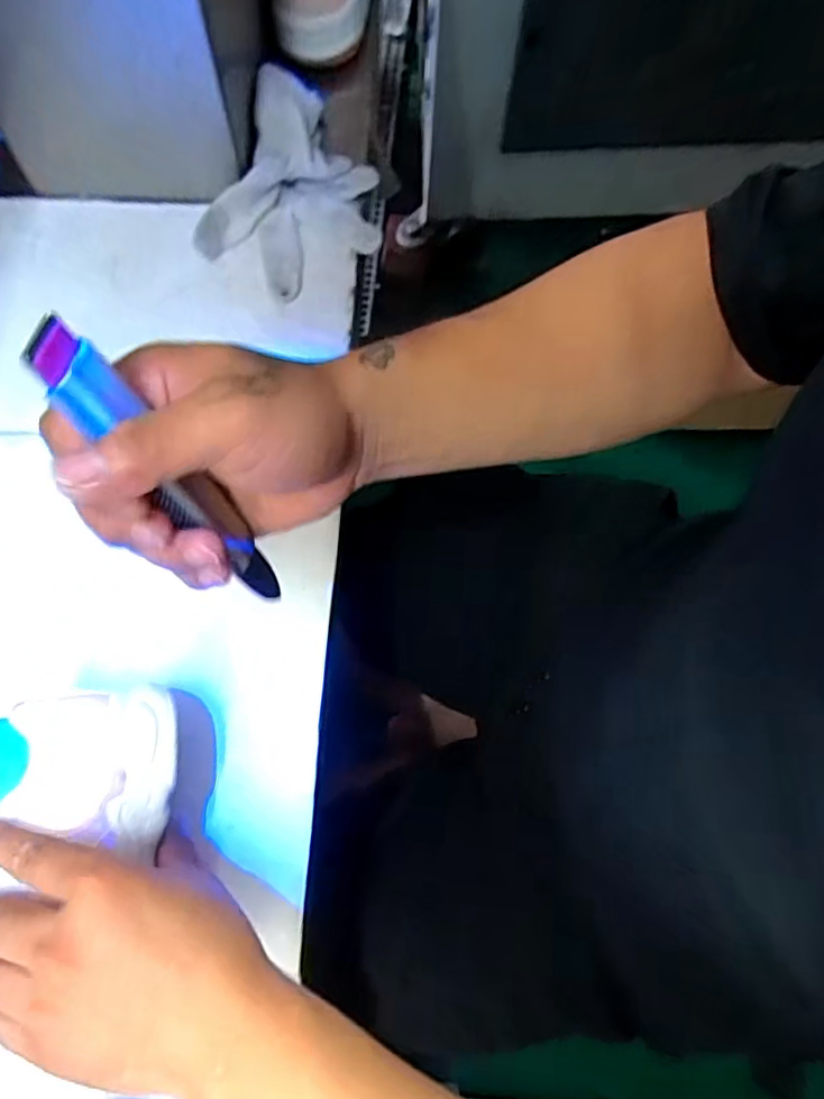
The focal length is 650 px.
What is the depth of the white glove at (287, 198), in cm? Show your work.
Edge pixels: (291, 72), (213, 261)
Physical span across the line of sight ≈ 15.4 cm
Span in pixels = √((291 − 213)² + (261 − 72)²) = 204 px
Depth = focal length × physical span / span in pixels = 650 × 15.4 / 204 = 49.1 cm
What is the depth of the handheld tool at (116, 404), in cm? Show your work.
Edge pixels: (33, 333), (274, 600)
Physical span across the line of sight ≈ 14.9 cm
Span in pixels = √((274 − 33)² + (600 − 333)²) = 360 px
Depth = focal length × physical span / span in pixels = 650 × 14.9 / 360 = 26.9 cm
